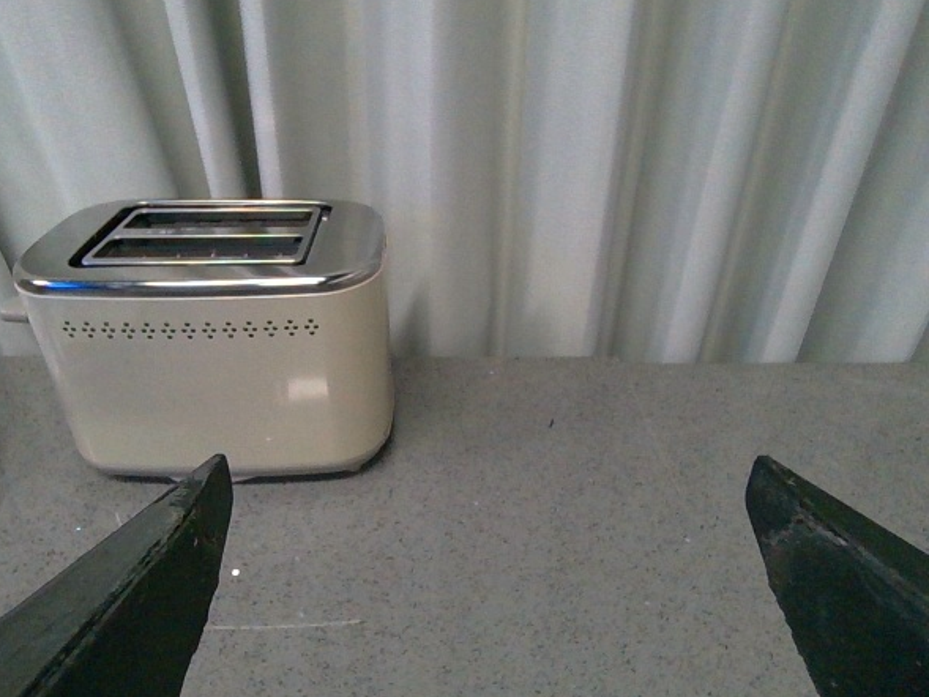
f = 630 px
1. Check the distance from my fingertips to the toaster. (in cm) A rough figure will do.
Measured from the fingertips, the toaster is 34 cm away.
